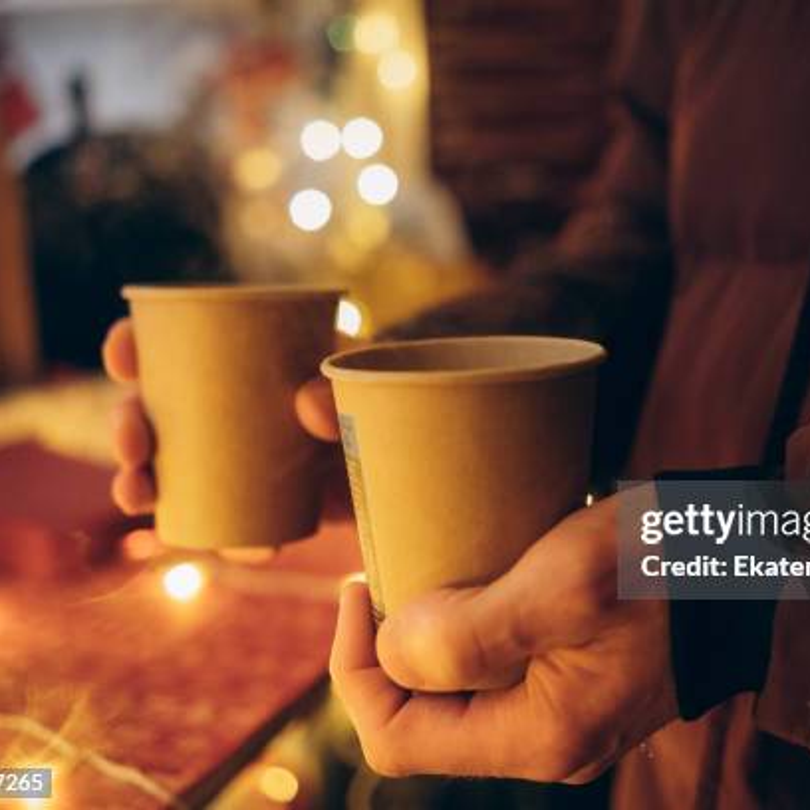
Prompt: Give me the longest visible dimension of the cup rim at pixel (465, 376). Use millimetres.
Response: 80 millimetres.

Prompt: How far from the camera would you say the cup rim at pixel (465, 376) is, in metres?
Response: 0.319 metres.

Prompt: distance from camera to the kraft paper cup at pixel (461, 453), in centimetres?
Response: 33.1 centimetres.

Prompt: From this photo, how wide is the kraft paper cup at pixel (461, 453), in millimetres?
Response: 77 millimetres.

